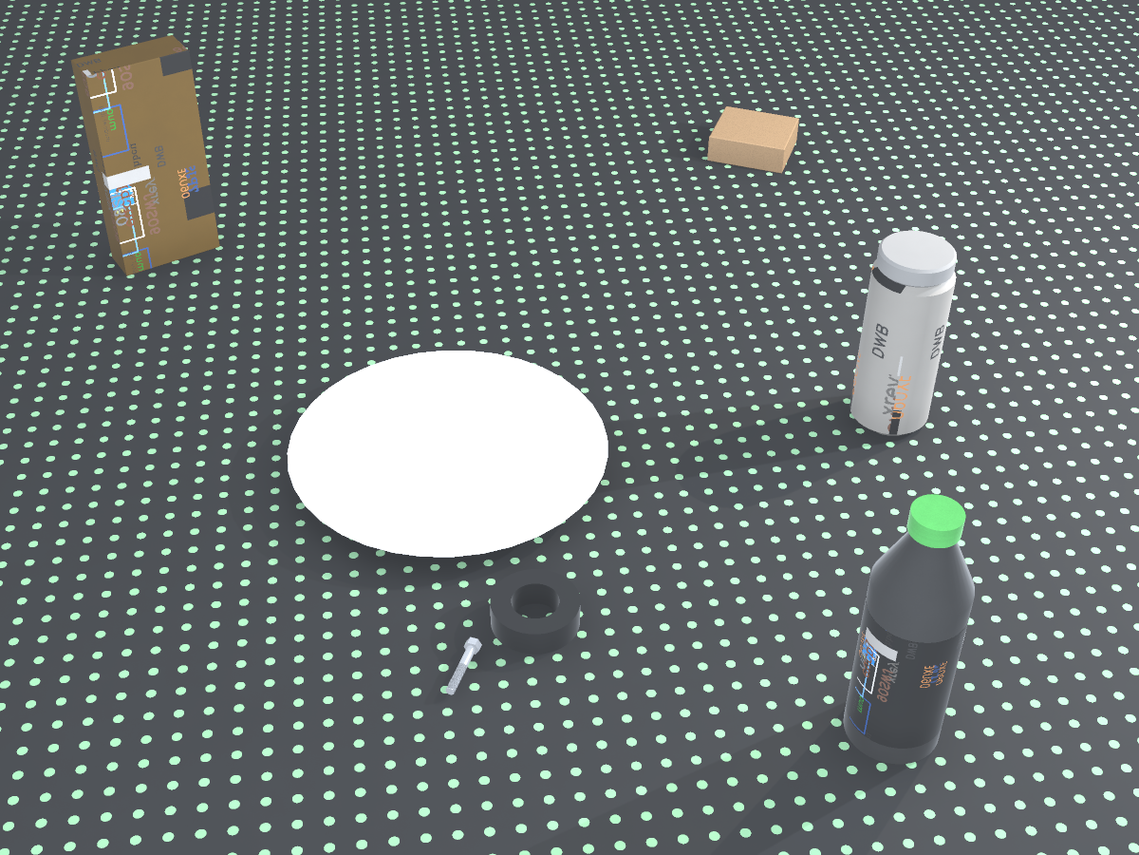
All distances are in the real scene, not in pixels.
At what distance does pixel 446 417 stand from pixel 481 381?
0.148 ft

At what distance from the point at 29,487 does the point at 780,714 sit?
1.861 feet

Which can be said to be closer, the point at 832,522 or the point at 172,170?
the point at 832,522

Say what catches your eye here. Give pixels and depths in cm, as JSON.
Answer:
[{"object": "plate", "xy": [447, 453], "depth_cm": 115.8}, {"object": "bottle", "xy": [910, 636], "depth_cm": 87.4}]

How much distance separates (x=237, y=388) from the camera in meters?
1.22

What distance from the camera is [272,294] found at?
132.4 cm

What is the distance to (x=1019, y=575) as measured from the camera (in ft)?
3.51

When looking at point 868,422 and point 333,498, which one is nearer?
point 333,498

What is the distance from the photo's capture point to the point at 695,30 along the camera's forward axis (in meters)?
1.74

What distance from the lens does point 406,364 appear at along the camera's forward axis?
1222mm

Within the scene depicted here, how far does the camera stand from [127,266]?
52.68 inches

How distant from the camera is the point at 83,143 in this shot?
59.92 inches

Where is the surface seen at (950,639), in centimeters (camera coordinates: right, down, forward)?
(21.7, 12.1, 87.8)

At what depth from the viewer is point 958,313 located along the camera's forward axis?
131.3 centimetres

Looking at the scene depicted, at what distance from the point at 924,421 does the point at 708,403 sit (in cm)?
16.6

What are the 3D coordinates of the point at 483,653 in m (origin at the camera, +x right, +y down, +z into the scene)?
(-0.056, 0.147, 1.010)

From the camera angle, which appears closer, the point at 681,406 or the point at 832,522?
the point at 832,522

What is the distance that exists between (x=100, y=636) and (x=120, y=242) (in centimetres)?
43.0
